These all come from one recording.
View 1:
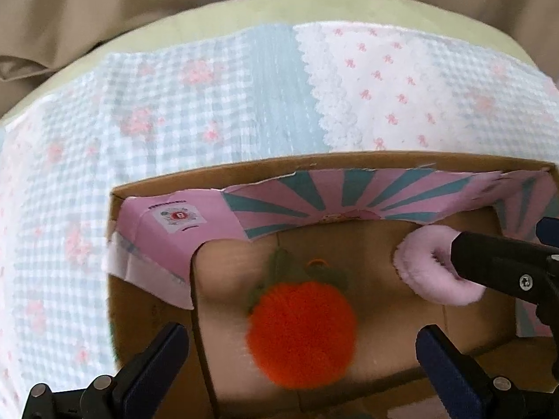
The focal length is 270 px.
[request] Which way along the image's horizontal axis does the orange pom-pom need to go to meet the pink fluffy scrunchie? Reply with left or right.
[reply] Right.
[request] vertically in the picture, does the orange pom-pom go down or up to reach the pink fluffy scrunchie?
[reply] Up.
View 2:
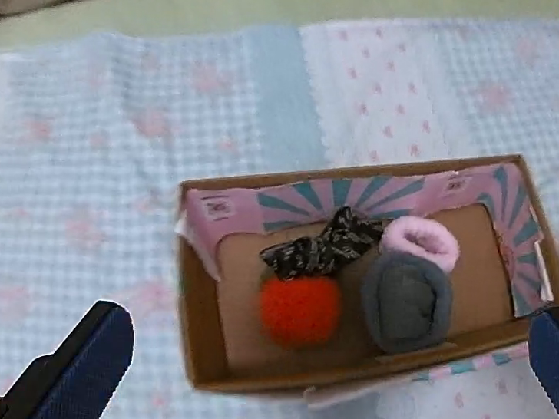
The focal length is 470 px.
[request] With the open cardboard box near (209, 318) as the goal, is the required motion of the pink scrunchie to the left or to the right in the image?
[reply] Left.
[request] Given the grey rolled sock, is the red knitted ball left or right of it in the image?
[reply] Left.
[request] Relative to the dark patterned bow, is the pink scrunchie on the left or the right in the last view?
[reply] Right.
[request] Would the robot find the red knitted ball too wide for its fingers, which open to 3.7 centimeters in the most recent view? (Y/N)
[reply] Y.
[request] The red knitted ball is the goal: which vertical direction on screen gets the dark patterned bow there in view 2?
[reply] Down.
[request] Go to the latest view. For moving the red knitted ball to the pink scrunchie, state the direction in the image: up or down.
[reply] Up.
